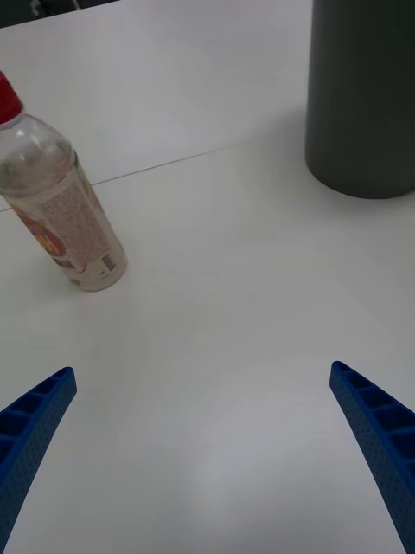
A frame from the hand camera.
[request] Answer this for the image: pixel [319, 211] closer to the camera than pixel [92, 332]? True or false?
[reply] false
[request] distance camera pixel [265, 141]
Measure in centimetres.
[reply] 47.2 centimeters
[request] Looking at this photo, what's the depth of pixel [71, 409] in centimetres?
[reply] 30.3 centimeters
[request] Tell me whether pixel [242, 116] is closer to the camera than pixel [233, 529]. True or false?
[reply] false
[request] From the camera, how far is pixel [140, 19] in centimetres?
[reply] 72.7 centimeters
